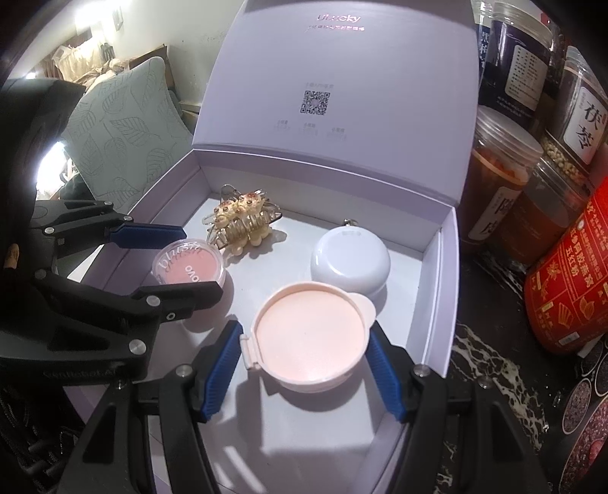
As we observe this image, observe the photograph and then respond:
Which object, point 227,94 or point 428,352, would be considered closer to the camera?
point 428,352

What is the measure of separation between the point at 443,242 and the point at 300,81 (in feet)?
0.495

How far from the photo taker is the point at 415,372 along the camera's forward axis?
2.85 inches

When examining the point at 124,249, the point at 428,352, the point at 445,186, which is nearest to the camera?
the point at 428,352

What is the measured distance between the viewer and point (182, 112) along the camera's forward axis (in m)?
0.750

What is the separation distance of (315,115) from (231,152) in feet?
0.241

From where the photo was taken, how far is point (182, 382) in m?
0.067

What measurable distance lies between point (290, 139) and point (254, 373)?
0.159 metres

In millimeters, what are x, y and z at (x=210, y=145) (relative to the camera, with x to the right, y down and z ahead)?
(-79, -102, 172)

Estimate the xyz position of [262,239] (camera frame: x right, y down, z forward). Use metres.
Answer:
(-0.032, -0.019, 0.187)

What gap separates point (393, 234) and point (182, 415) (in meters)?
0.172

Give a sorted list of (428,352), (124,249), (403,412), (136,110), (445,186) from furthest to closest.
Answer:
(136,110), (124,249), (445,186), (428,352), (403,412)

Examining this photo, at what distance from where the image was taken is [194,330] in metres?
0.150

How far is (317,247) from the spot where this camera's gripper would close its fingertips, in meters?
0.049

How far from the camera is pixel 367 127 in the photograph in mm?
129

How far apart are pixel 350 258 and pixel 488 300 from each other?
13.6 centimetres

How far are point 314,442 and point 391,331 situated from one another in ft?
0.286

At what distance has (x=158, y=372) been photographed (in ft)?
0.438

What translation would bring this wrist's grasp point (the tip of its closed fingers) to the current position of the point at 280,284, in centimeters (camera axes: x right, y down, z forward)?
(-1.7, -2.2, 3.7)

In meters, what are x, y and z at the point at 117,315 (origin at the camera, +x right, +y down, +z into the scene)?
(-0.078, 0.022, 0.074)

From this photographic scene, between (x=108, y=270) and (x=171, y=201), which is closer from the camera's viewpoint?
(x=108, y=270)

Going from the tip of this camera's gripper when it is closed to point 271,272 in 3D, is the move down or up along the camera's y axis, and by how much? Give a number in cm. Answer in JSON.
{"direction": "up", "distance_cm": 2.9}

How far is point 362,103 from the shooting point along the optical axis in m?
0.125

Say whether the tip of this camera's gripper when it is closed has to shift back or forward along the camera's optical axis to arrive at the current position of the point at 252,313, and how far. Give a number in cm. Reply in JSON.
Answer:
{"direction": "forward", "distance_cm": 2.6}

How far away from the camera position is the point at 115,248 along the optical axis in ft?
0.449

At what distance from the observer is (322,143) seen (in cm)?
14.3

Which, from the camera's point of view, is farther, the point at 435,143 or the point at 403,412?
the point at 435,143
